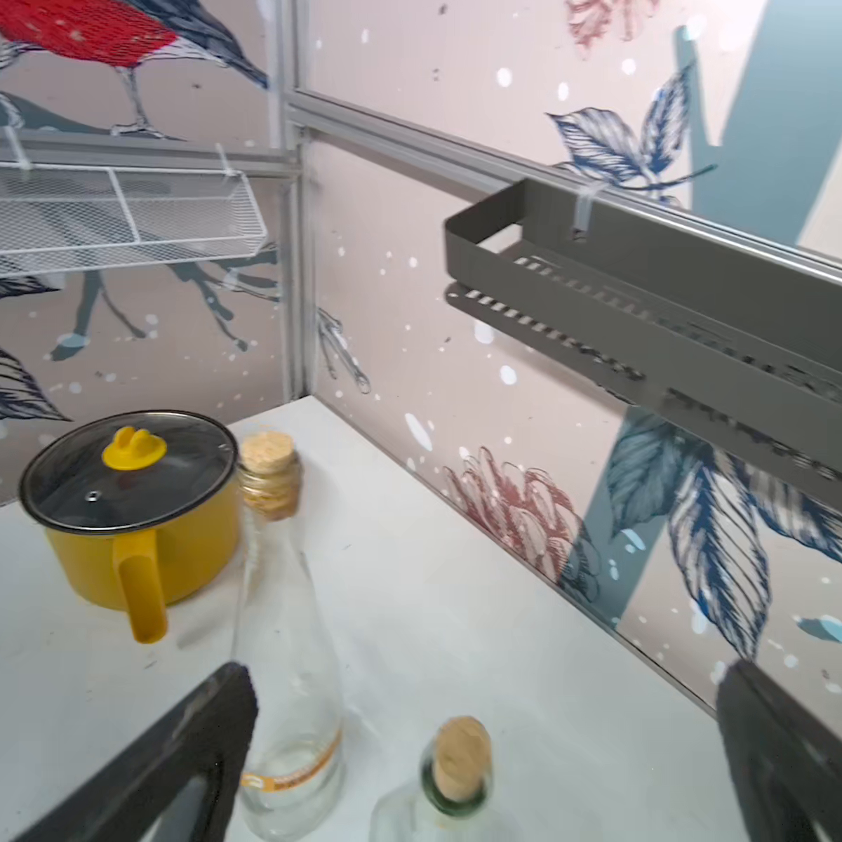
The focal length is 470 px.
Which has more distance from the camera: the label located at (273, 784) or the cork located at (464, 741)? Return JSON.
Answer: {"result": "label"}
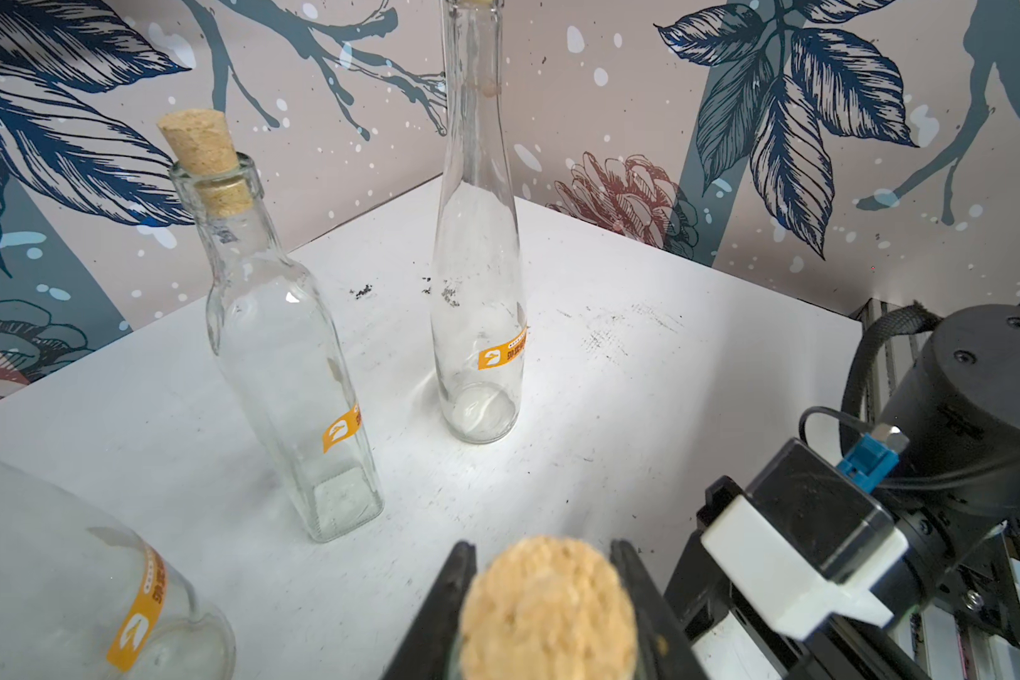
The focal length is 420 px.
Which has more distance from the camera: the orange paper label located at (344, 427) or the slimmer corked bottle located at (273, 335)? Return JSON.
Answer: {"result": "orange paper label"}
